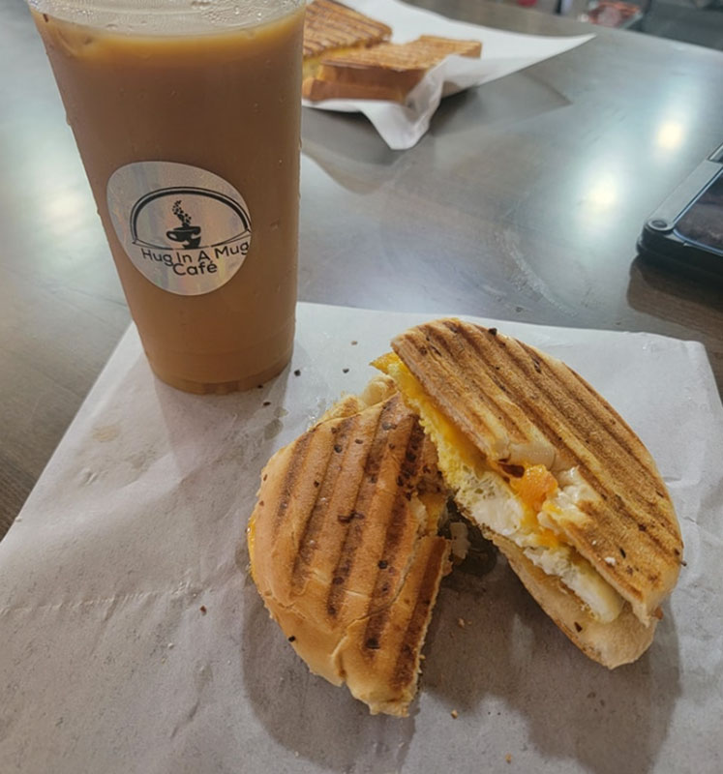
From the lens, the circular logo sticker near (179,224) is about 11 in away.
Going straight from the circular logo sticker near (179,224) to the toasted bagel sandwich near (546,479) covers 5 in.
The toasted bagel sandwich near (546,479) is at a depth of 11 in.
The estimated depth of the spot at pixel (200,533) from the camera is 12 in.
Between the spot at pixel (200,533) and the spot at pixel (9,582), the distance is 2 in.
